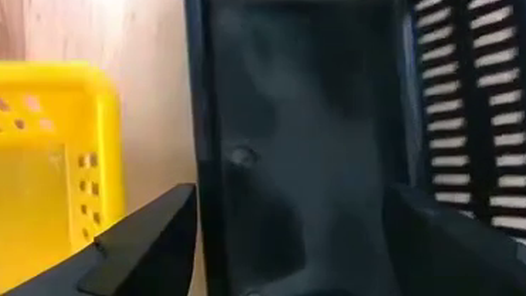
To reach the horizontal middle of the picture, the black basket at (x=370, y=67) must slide left.
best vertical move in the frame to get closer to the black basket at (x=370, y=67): up
